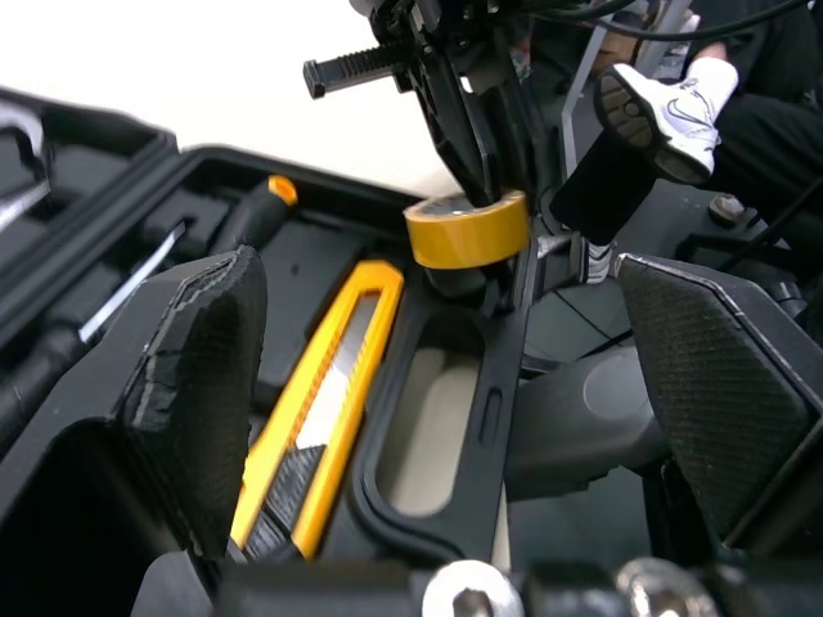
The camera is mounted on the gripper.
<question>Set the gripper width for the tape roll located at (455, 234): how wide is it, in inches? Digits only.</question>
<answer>1.9</answer>
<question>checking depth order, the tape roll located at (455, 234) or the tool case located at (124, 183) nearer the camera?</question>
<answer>tape roll</answer>
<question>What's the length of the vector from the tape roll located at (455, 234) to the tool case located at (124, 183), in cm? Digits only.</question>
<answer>16.9</answer>
